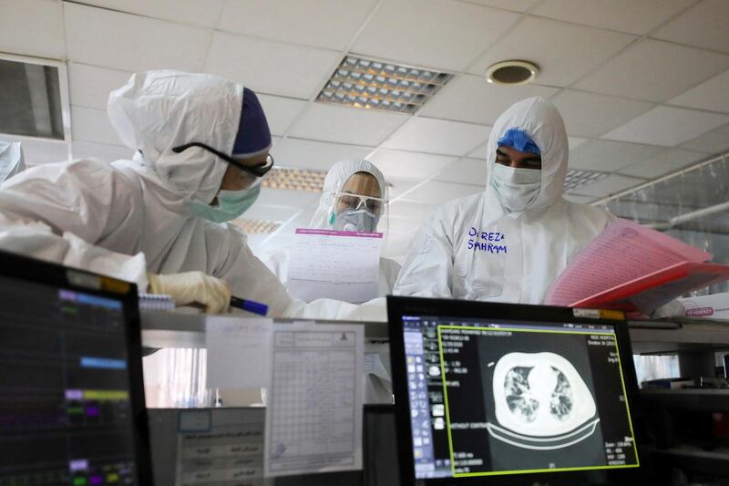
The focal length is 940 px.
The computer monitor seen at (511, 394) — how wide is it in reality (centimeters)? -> 38.5
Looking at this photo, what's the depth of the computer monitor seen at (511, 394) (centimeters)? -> 148.3
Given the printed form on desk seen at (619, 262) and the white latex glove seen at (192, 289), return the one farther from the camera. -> printed form on desk
